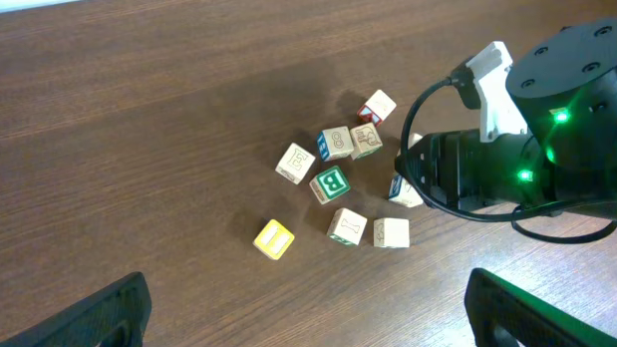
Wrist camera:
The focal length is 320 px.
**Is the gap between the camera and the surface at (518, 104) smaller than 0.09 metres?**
no

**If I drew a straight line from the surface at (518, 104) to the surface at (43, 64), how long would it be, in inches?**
Straight line: 17.5 inches.

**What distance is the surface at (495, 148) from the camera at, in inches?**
10.0 inches or so.

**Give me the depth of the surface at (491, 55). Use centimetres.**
About 26.5 centimetres from the camera.

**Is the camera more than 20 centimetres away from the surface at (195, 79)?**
yes

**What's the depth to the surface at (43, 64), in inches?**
It's 13.7 inches away.

